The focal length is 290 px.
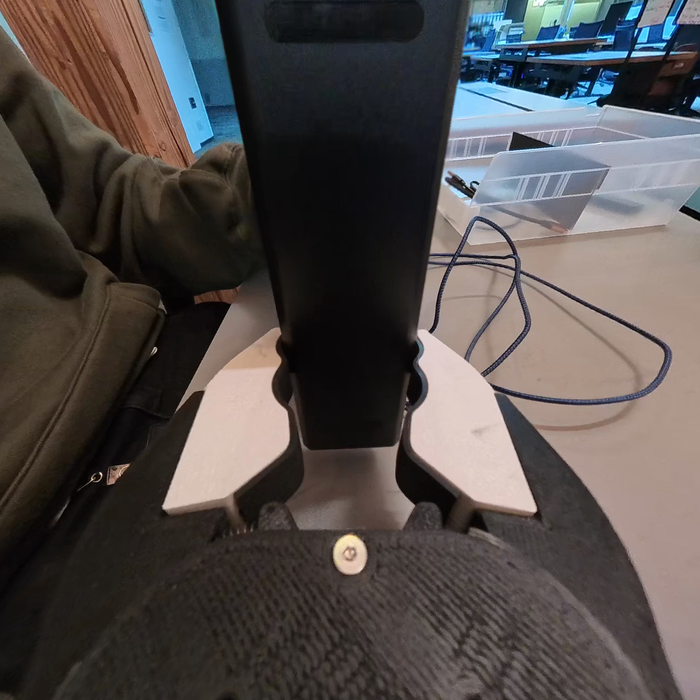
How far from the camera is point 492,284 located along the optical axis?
0.311m

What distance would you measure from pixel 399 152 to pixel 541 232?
393mm

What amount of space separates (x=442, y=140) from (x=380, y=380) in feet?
0.257

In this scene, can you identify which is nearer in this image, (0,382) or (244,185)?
(0,382)

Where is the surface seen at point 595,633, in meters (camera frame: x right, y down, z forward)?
(0.037, 0.043, 0.044)

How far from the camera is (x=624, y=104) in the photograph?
94.27 inches

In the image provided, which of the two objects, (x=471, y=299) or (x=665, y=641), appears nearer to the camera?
(x=665, y=641)

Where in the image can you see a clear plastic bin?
(587, 170)

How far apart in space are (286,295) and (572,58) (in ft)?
12.653

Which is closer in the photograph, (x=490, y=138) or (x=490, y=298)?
(x=490, y=298)

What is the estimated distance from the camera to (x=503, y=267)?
33.2 centimetres

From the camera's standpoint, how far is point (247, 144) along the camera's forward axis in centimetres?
6.8

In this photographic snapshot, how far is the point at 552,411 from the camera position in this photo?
20.1 centimetres

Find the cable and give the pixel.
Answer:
(585,302)

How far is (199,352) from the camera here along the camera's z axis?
30.3cm

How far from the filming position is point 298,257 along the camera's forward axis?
0.084m

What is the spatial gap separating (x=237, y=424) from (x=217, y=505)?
2.2 cm

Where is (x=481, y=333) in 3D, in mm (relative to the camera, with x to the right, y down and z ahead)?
(114, -14, 254)

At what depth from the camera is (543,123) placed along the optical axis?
45.4 cm
